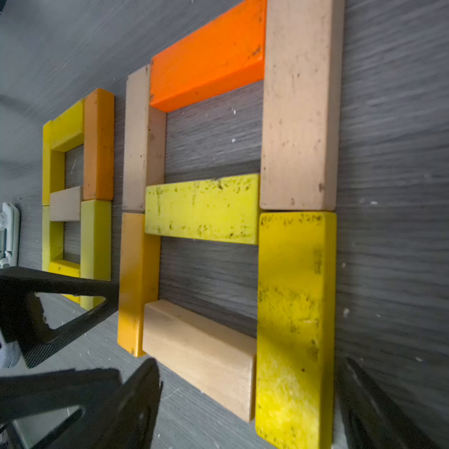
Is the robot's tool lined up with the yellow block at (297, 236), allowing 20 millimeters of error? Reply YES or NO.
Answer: NO
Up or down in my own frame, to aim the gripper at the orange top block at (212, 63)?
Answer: Up
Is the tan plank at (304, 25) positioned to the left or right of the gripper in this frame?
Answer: Right
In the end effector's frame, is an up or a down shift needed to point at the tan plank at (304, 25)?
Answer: Up
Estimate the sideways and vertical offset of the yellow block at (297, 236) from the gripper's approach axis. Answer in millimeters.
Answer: Right by 16 millimeters; up by 41 millimeters
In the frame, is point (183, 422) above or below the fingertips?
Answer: Below
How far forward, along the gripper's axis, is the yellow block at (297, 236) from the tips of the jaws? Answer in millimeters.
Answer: About 24 millimeters
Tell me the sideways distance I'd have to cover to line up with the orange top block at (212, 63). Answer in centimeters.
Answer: Left by 2.3 centimeters
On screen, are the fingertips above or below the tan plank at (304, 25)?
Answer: Below
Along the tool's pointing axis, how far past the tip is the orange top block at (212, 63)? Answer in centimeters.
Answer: About 8.6 centimeters
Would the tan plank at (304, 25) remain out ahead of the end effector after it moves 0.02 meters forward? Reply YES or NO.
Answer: YES
